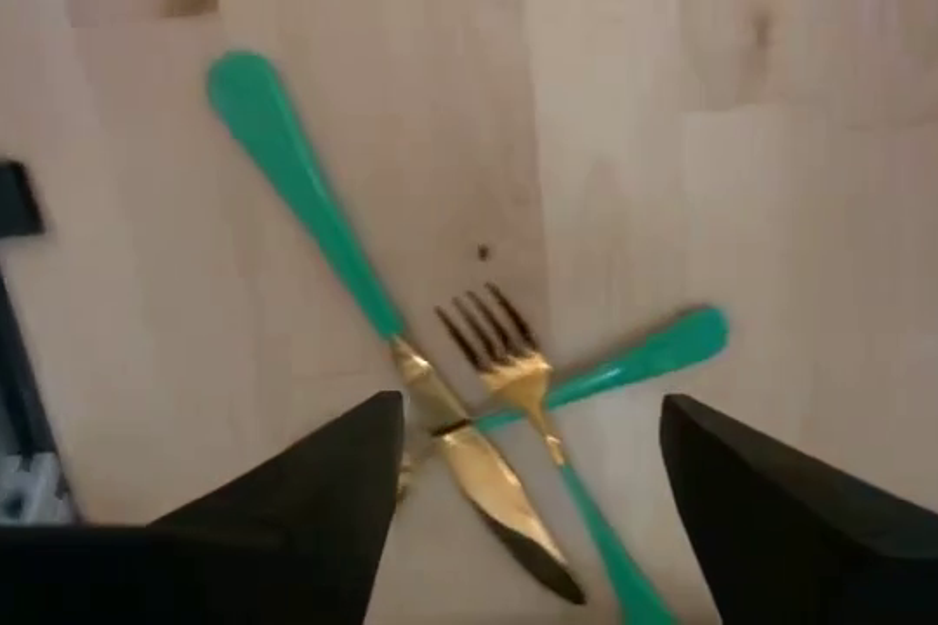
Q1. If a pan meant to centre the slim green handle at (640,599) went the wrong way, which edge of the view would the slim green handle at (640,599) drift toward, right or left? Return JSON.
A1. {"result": "right"}

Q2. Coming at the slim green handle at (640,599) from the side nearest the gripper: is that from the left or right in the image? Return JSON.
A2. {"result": "left"}

